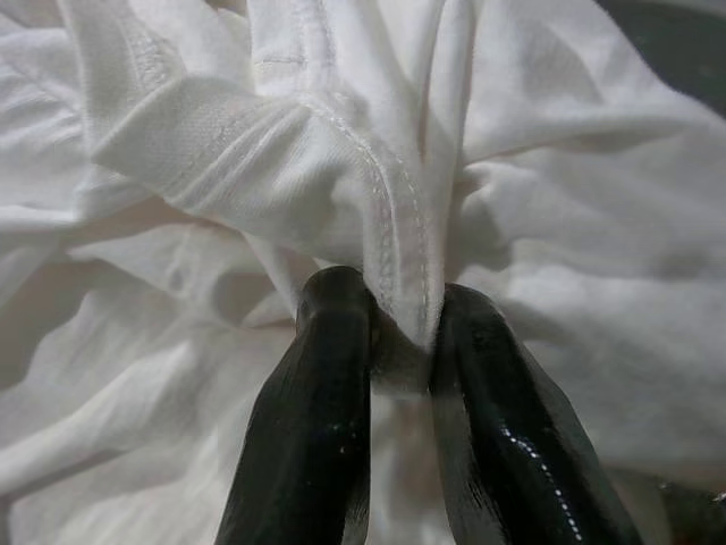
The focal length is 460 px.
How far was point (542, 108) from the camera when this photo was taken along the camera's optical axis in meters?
0.11

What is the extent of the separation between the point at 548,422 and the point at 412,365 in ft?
0.09

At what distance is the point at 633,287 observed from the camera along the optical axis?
0.10m

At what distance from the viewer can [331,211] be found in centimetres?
8.4

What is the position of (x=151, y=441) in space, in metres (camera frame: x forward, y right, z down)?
(0.130, -0.062, 0.048)

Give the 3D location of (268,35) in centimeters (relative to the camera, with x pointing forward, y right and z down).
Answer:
(10.4, -2.3, -5.6)

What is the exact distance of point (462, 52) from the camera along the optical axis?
4.25 inches

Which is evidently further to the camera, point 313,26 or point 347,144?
point 313,26

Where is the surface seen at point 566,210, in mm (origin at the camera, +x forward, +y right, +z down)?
(109, 48, -16)

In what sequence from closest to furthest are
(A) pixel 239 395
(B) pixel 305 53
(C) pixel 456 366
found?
(C) pixel 456 366
(B) pixel 305 53
(A) pixel 239 395

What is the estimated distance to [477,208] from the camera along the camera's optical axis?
10.6 centimetres

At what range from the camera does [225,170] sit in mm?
86

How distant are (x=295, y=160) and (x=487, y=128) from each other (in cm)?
5.0

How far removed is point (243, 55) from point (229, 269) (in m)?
0.05

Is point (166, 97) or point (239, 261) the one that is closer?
point (166, 97)

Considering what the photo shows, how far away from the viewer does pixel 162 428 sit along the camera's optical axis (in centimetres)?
12.9

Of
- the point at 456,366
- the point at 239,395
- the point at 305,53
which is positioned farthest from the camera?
the point at 239,395

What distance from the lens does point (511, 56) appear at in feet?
0.36

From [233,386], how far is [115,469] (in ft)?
0.16

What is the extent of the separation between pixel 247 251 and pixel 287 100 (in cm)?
3.6

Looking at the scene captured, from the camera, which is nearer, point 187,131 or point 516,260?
point 187,131

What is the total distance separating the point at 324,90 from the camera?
0.09m
